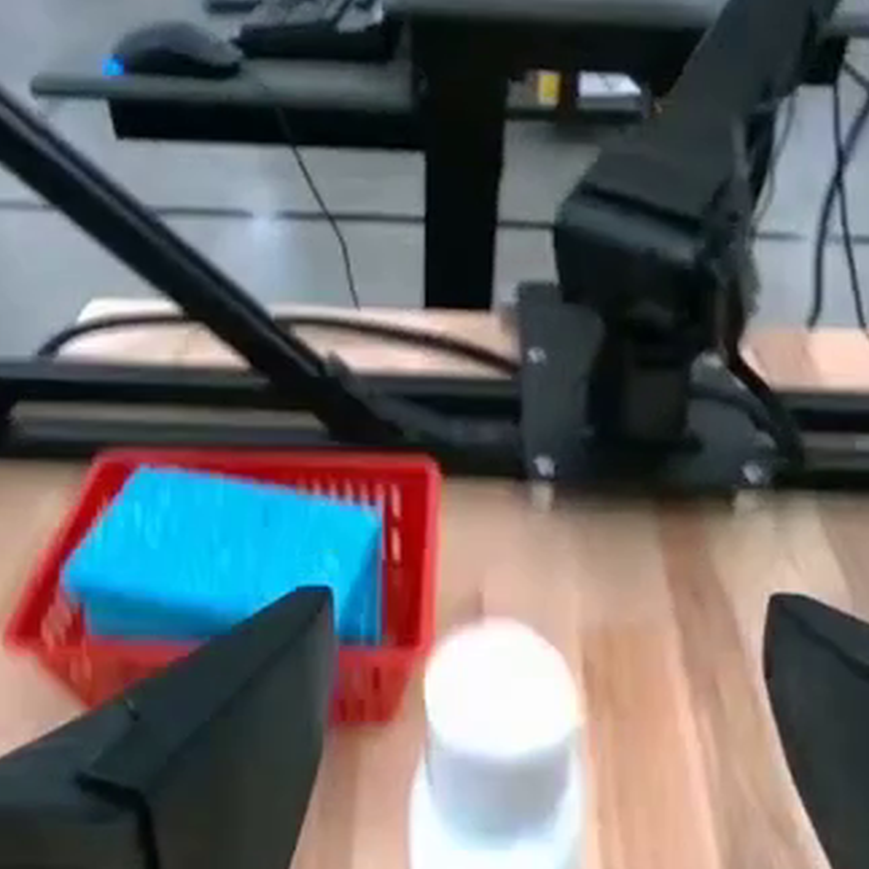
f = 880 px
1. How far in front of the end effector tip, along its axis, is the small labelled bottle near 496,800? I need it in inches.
Something like 0.9 in.
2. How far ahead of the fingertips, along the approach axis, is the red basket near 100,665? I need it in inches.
Roughly 7.1 in.
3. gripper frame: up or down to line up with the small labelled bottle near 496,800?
It's down in the gripper's frame.
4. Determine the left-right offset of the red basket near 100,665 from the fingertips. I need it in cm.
Probably 14.6 cm to the left.
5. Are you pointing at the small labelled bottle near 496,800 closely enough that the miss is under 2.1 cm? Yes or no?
No.
